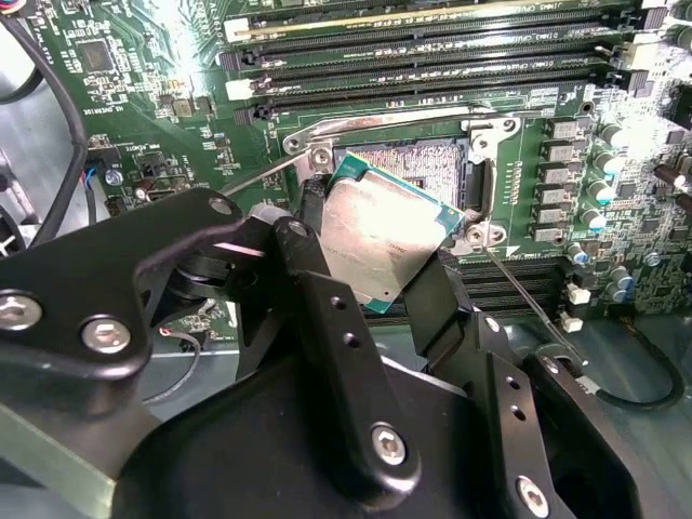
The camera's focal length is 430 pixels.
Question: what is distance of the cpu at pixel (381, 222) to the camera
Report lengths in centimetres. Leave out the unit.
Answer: 14.5

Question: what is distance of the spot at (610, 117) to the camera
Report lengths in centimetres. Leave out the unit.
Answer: 18.1

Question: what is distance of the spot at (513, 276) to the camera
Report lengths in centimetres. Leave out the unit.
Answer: 22.4

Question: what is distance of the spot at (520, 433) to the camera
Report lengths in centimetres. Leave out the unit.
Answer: 8.1

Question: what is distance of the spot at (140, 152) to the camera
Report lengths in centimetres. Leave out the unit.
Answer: 19.5

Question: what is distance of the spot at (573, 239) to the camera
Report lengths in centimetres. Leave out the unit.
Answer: 21.6

